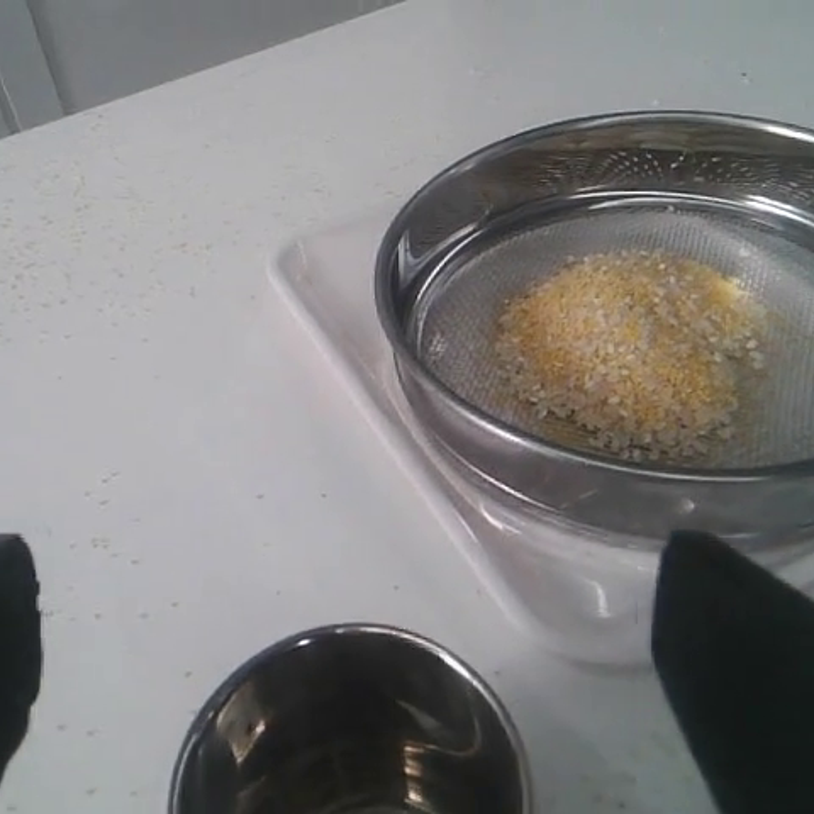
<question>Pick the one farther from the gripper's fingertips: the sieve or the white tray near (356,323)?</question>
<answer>The white tray.</answer>
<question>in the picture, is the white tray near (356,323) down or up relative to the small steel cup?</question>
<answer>Up.</answer>
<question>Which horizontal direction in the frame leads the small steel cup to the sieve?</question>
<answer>Right.</answer>
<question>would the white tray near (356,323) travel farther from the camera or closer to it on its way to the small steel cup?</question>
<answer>Closer.</answer>
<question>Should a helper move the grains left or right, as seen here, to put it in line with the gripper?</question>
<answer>Left.</answer>
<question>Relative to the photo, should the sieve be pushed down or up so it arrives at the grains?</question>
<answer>Up.</answer>
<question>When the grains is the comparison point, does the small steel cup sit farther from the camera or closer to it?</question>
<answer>Closer.</answer>
